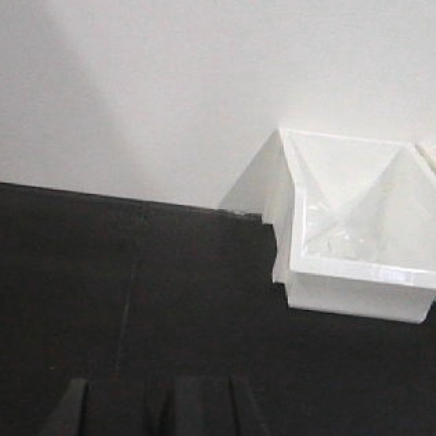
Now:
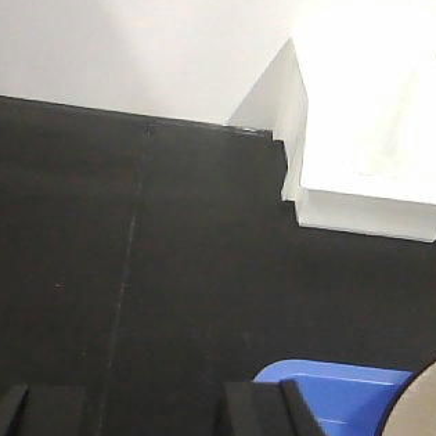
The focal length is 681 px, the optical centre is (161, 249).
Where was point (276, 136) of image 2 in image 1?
[265, 219]
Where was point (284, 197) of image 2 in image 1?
[274, 279]
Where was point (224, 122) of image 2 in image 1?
[215, 206]
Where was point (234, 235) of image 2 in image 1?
[226, 318]
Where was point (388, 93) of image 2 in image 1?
[371, 180]
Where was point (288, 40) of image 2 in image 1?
[275, 131]
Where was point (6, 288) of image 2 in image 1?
[2, 372]
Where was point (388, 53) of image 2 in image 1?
[369, 143]
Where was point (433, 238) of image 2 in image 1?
[421, 320]
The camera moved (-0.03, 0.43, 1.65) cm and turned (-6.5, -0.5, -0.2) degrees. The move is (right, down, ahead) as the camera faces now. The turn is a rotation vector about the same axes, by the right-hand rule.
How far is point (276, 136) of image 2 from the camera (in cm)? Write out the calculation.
Match in image 1: (265, 219)
Lens distortion: small
With the camera's turn undone = (265, 219) rotated by (6.5, 0.5, 0.2) degrees = (273, 141)
Parallax in y = 141 − 136 = 5 px, too small to triangulate
Estimated depth ≈ 76.5 cm
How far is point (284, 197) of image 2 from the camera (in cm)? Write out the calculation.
Match in image 1: (274, 279)
Lens distortion: small
With the camera's turn undone = (274, 279) rotated by (6.5, 0.5, 0.2) degrees = (280, 202)
Parallax in y = 202 − 197 = 5 px, too small to triangulate
Estimated depth ≈ 66.0 cm
